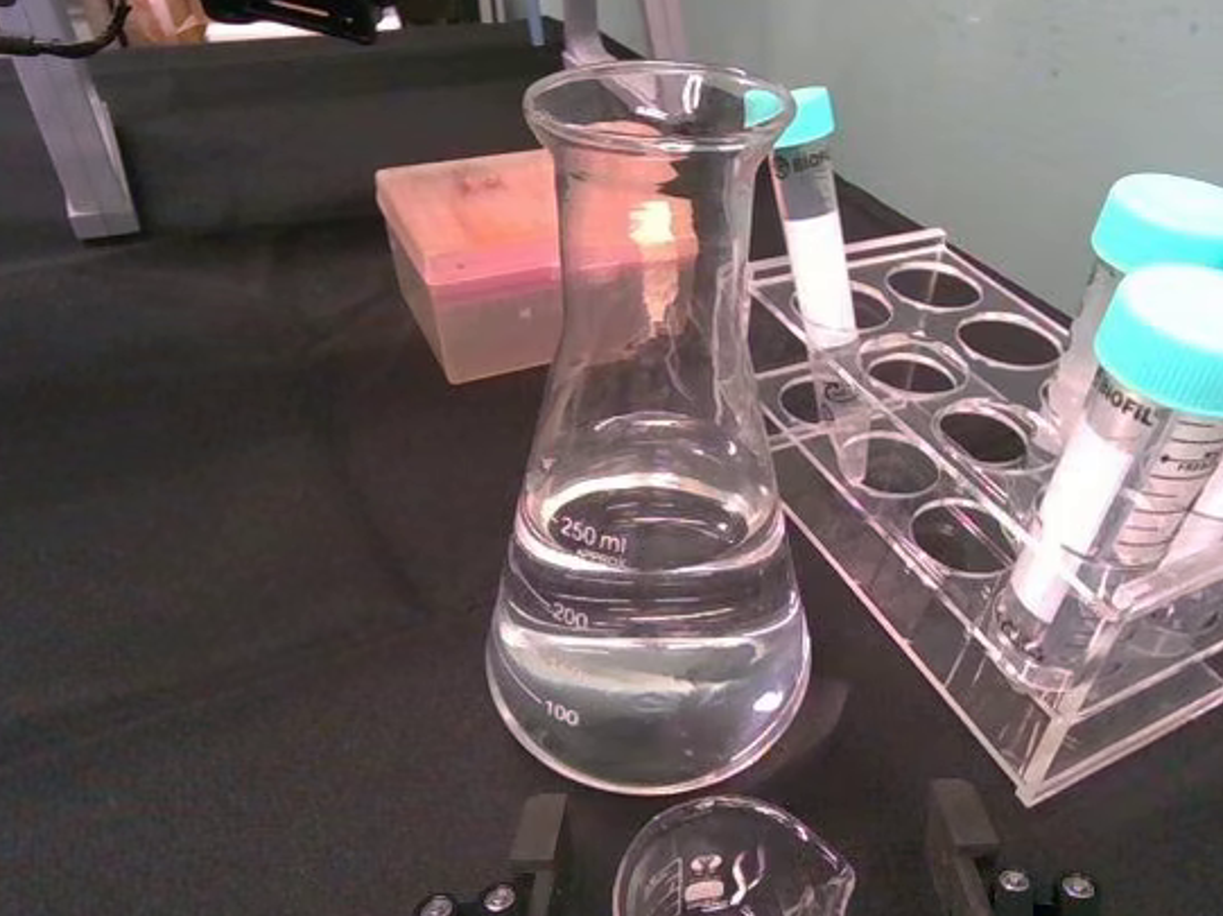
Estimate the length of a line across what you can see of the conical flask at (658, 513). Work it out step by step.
Actual span ≈ 15.7 cm
Edge pixels: (639, 794), (690, 65)
Span in the image = √((690 - 639)² + (794 - 65)²) = 731 px
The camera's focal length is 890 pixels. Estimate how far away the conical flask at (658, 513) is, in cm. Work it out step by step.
Distance from the camera = focal length · actual span / span in the image = 890 · 15.7 / 731 = 19.1 cm
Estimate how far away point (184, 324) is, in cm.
36.4
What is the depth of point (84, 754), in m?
0.22
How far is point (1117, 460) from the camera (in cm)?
17.6
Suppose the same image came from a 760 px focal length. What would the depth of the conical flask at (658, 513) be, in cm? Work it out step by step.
Distance from the camera = focal length · actual span / span in the image = 760 · 15.7 / 731 = 16.3 cm
